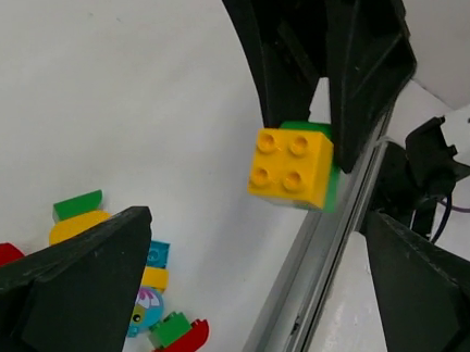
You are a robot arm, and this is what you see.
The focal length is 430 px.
- Which side of the yellow brick at 291,164 needs a block so the green brick at 81,204 can't slide sideways into it, right or left, from the camera's view?
= left
- If the yellow brick at 291,164 slid steadily leftward across the picture while the green brick at 81,204 stayed put, would their side-to-side gap shrink at first?
= yes
